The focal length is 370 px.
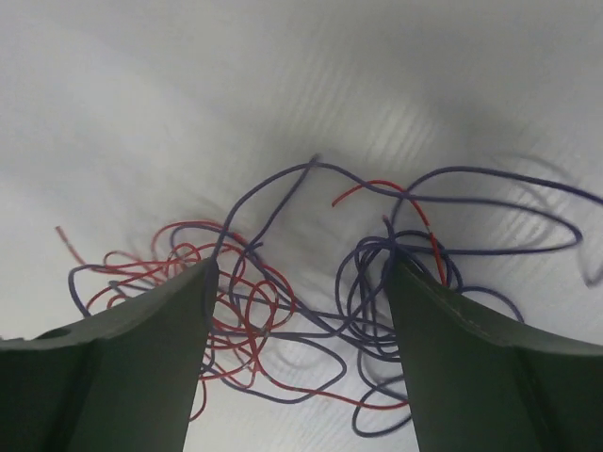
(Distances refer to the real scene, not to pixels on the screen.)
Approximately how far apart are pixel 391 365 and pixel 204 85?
0.150 m

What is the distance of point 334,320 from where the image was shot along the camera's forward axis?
16.9cm

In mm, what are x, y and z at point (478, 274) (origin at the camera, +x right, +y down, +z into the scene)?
(68, 17, 142)

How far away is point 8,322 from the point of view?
0.851 feet

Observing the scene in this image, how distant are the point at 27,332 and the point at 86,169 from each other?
14.1cm

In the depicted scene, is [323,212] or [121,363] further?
[323,212]

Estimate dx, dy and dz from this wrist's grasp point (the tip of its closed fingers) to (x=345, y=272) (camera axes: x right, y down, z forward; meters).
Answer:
(0.020, 0.001, 0.012)

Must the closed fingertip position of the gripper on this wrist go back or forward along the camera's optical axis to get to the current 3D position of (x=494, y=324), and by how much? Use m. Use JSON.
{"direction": "back", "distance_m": 0.066}

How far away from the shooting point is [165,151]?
0.176 meters

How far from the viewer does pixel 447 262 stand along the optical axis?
0.143m

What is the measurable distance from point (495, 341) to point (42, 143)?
9.28 inches

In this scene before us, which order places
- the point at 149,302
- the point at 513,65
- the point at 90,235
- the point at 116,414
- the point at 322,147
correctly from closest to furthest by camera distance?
the point at 116,414
the point at 149,302
the point at 513,65
the point at 322,147
the point at 90,235

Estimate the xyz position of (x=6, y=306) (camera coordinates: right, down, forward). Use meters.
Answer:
(-0.208, 0.053, 0.255)

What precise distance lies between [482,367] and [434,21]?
11.4cm

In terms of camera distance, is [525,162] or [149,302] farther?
[525,162]

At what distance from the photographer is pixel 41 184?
0.211m

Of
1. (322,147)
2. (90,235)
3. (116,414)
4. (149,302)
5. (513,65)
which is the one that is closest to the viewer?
(116,414)

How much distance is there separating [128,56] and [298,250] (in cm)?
12.0

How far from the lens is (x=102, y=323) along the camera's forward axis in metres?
0.084

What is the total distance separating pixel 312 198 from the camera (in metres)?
0.157

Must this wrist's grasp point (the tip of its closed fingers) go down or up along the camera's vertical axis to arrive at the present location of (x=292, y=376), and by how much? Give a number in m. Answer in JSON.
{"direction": "down", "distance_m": 0.056}

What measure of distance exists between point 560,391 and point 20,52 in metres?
0.260

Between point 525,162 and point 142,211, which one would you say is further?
point 142,211

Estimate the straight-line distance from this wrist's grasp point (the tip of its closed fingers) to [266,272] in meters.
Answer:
0.029

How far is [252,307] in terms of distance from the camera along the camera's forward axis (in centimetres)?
18.3

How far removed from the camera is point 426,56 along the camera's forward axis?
129 mm

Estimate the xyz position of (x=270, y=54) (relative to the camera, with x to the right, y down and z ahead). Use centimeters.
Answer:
(-1.3, -7.1, 14.7)
